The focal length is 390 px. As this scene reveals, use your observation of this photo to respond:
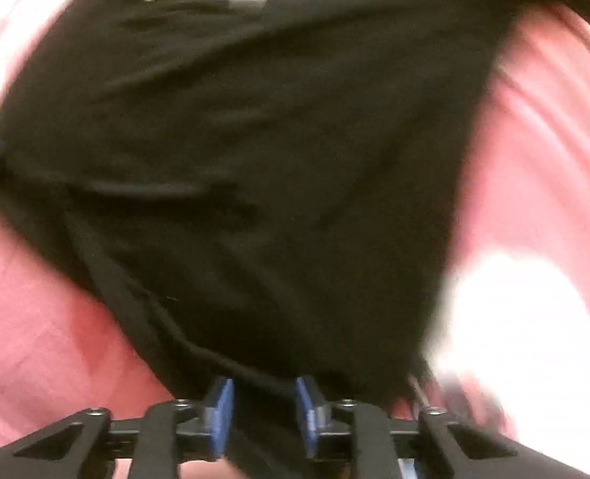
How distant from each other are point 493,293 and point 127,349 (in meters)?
0.211

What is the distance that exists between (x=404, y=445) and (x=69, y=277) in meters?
0.258

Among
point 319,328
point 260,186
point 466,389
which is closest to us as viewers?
point 466,389

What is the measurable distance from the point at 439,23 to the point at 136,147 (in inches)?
8.82

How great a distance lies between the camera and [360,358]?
17.9 centimetres

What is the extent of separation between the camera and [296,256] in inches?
8.03

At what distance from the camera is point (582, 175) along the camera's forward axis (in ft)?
0.580

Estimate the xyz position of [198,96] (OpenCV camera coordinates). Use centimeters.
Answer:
(-6.4, -10.0, 25.7)

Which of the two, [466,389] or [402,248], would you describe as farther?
[402,248]

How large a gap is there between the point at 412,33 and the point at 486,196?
0.392 feet

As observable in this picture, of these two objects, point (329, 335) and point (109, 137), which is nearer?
point (329, 335)

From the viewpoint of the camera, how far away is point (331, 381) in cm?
17.9

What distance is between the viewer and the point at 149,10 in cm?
31.4

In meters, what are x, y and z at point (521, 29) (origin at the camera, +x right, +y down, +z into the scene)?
(0.154, -0.148, 0.211)

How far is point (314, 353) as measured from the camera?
185 mm

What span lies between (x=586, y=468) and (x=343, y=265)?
0.544ft

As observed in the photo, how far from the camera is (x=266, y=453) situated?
0.178 metres

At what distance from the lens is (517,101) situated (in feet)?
0.649

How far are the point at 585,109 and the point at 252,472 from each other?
0.285 metres

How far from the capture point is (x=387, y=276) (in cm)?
18.8

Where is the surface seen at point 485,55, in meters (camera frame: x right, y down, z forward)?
(0.119, -0.118, 0.210)

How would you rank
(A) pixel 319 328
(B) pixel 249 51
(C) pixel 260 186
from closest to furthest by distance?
(A) pixel 319 328, (C) pixel 260 186, (B) pixel 249 51

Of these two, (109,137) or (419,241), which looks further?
(109,137)
